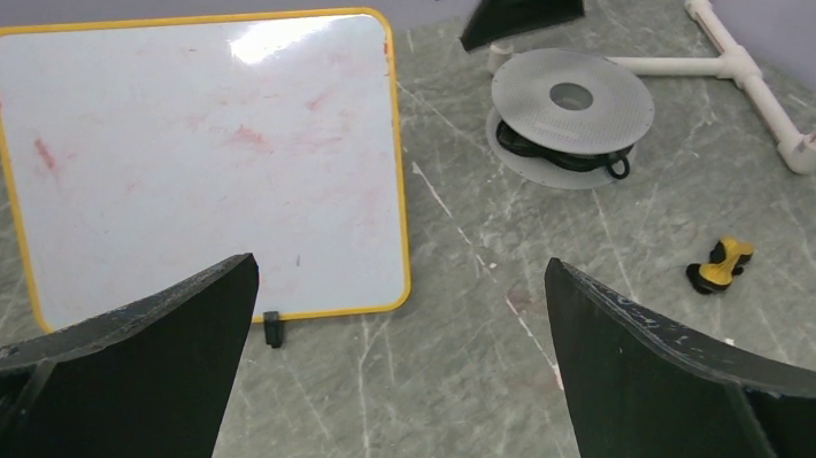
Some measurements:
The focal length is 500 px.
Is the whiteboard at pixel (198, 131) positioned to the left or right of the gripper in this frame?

Confirmed: left.

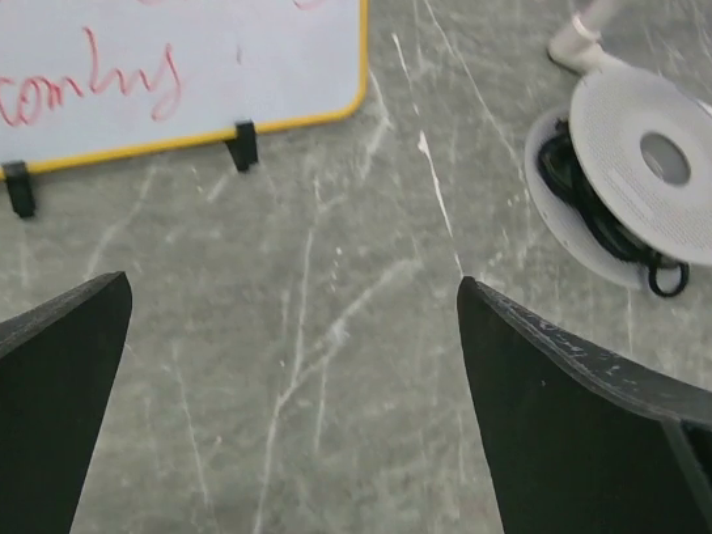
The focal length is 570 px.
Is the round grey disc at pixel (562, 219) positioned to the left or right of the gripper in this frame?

Confirmed: right.

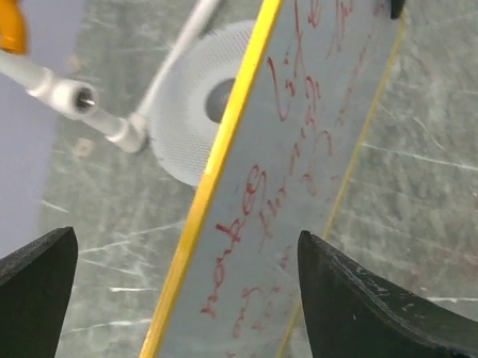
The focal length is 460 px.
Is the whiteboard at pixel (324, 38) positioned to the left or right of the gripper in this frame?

Confirmed: right.

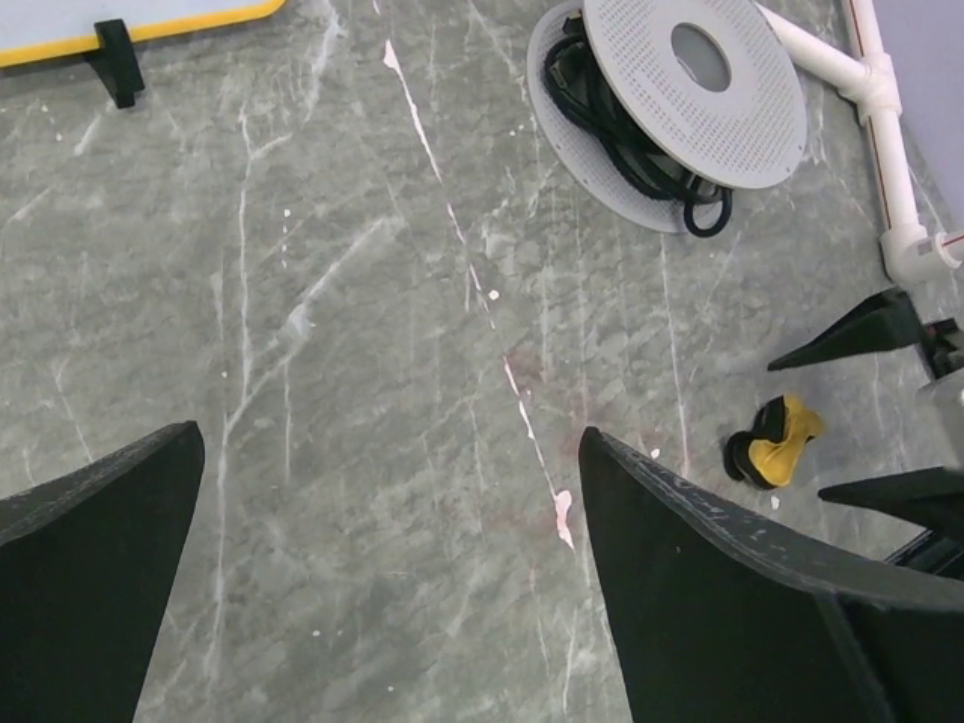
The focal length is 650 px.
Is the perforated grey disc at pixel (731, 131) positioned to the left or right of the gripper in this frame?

Confirmed: right.

